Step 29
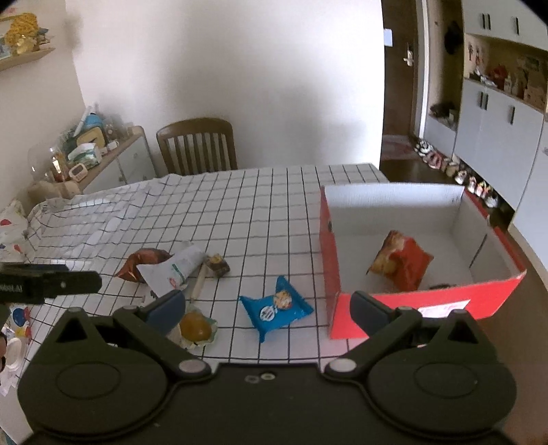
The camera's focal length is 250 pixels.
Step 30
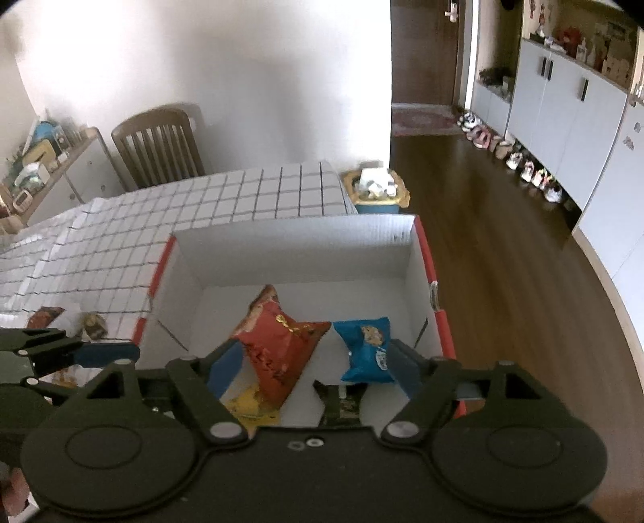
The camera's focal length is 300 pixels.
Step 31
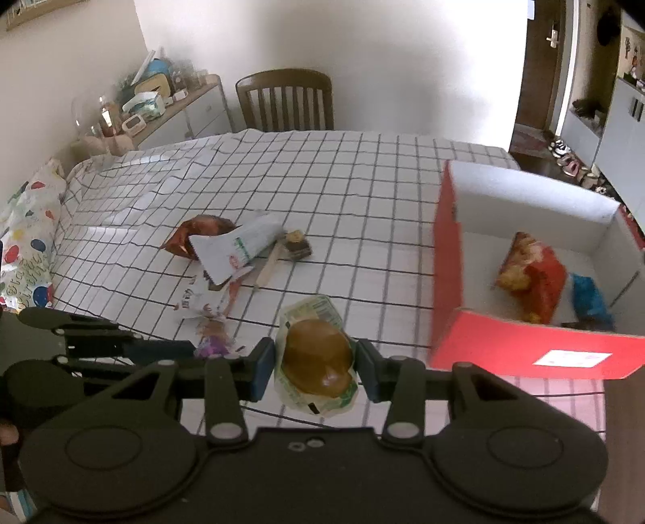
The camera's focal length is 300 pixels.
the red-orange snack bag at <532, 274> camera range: 10 inches
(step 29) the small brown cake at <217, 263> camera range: 16 inches
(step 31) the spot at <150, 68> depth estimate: 36 inches
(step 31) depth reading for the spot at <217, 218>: 15 inches
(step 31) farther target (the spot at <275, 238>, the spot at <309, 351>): The spot at <275, 238>
